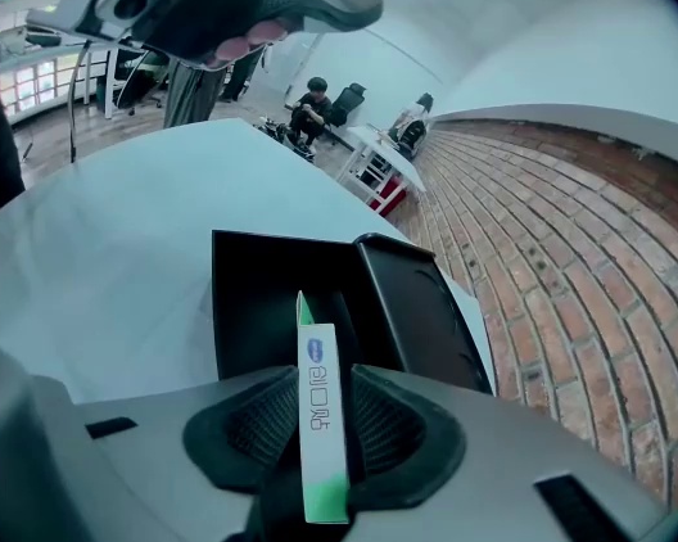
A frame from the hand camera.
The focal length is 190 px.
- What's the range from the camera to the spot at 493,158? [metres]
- 0.78 m.
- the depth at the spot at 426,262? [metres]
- 0.24 m.
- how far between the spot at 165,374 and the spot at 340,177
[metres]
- 1.33 m.
